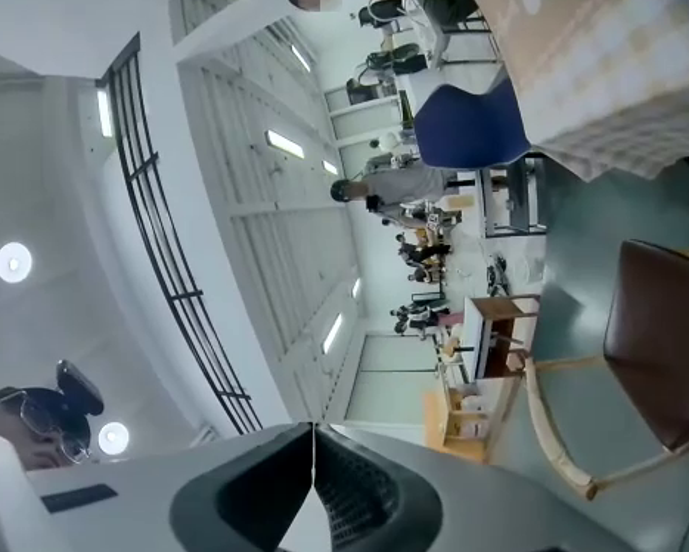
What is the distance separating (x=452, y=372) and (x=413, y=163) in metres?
4.225

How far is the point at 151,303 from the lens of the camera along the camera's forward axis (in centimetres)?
262.1

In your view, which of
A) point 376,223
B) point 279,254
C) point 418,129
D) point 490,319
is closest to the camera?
point 418,129

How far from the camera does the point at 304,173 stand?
14.064 feet

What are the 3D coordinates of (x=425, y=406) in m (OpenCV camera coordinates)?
(1.533, 2.289, 3.516)

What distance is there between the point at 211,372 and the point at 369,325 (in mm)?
4873

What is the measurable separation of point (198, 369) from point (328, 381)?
2538 millimetres

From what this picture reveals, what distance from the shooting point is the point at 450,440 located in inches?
110.53

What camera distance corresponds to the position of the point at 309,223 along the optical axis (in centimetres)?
422.2

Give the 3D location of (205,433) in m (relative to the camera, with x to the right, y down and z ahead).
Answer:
(-2.695, 3.020, 3.159)

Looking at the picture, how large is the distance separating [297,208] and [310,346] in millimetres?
2236

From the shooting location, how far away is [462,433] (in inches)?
111.09

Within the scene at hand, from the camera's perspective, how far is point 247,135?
104.06 inches

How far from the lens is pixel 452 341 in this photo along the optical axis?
4198mm

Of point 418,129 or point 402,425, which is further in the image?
point 402,425

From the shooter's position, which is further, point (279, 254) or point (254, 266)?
point (279, 254)

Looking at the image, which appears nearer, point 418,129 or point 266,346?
point 418,129

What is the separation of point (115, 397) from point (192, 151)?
3564 mm

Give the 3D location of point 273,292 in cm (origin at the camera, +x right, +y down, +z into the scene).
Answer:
(-92.5, 20.9, 281.4)

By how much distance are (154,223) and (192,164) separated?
3.401ft

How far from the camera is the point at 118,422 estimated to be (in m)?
1.830

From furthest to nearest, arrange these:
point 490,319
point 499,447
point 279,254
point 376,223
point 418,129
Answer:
1. point 376,223
2. point 279,254
3. point 499,447
4. point 490,319
5. point 418,129

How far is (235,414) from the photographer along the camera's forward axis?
2.737 metres
